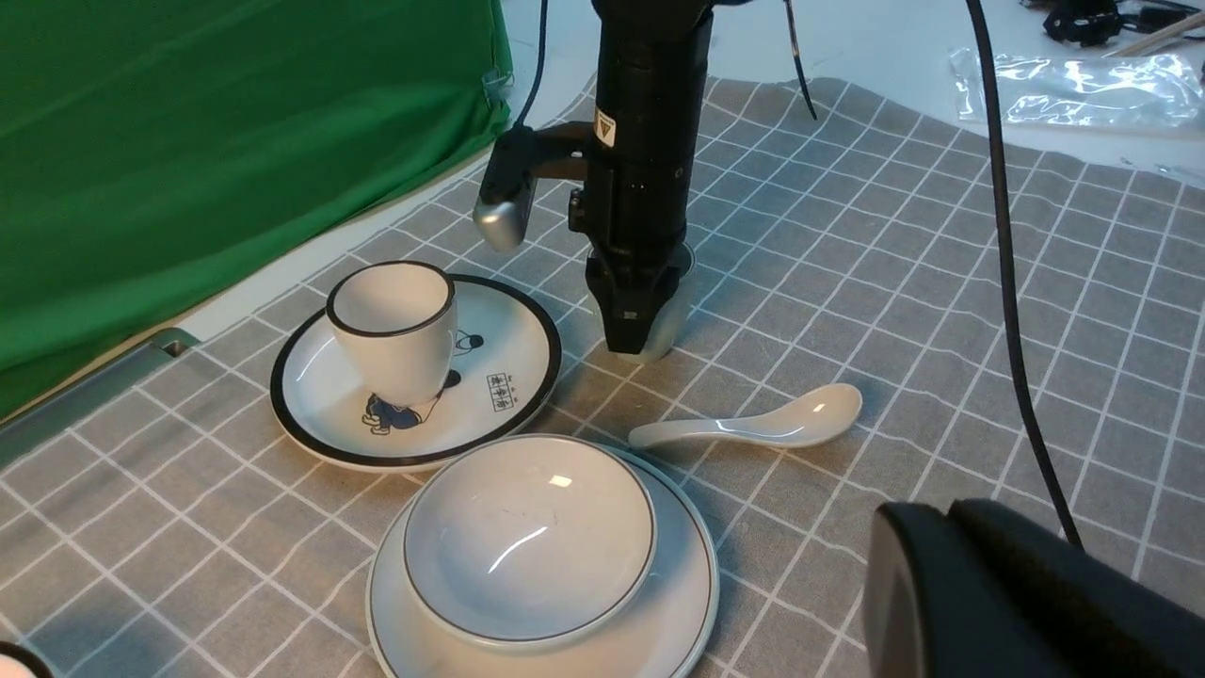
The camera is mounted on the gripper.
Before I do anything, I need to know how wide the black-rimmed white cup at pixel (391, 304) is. about 2.8 inches
